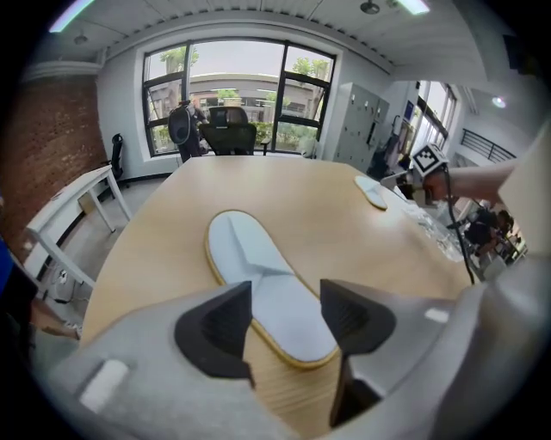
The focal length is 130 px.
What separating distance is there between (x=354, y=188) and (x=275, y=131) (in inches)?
88.63

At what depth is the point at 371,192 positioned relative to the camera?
1.410 ft

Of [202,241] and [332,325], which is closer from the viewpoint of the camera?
[332,325]

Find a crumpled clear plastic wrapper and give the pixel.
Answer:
(435,234)

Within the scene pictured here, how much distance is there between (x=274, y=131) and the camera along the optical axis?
2126 mm

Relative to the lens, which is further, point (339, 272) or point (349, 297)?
point (339, 272)

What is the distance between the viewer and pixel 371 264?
196mm

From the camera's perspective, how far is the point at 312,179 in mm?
468

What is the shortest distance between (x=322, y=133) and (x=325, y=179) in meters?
2.352

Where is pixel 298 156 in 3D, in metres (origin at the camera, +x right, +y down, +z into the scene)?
(0.352, -1.176, 2.328)

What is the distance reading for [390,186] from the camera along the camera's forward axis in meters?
0.310

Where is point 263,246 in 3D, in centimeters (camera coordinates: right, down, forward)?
(-2.4, 4.1, 18.4)

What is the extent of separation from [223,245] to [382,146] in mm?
3467

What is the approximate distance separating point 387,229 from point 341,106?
7.577 ft

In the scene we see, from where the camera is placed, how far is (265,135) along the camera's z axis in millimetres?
2233

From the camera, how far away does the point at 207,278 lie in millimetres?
149

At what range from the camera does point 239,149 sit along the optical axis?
1118mm

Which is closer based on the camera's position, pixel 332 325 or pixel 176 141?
pixel 332 325
